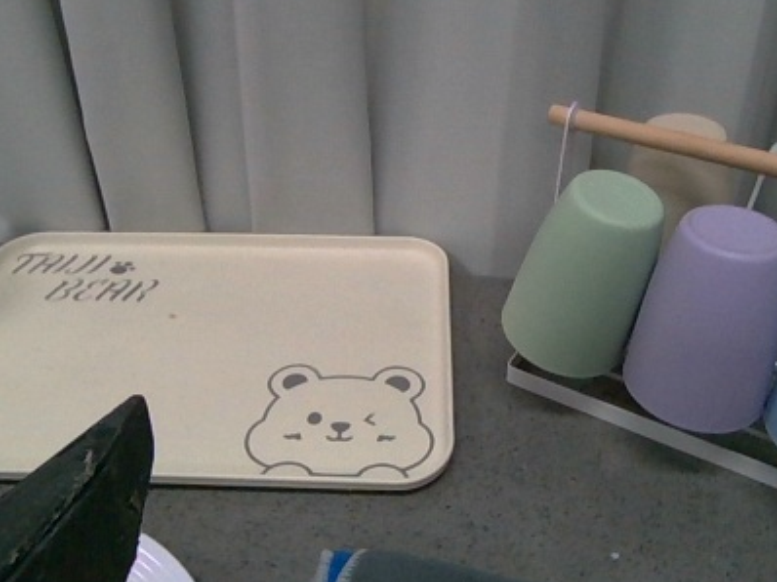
L/R of the cup rack near (668, 135) w.r.t. gripper: right
fingertip plane to the cup rack near (668, 135): 0.367 m
